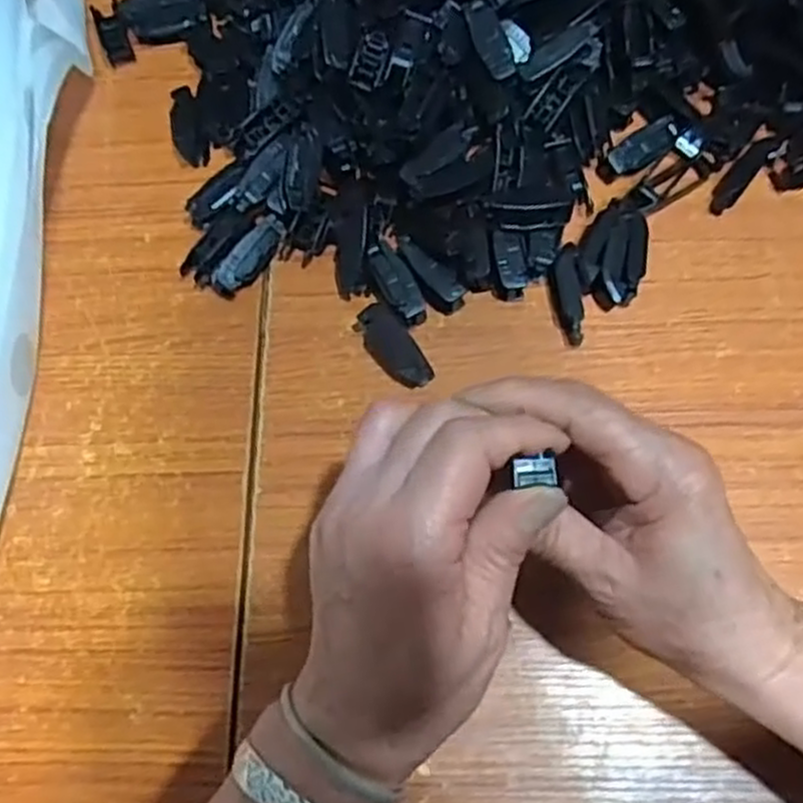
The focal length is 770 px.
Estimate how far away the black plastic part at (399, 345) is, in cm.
40.5
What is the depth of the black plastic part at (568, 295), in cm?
41.3
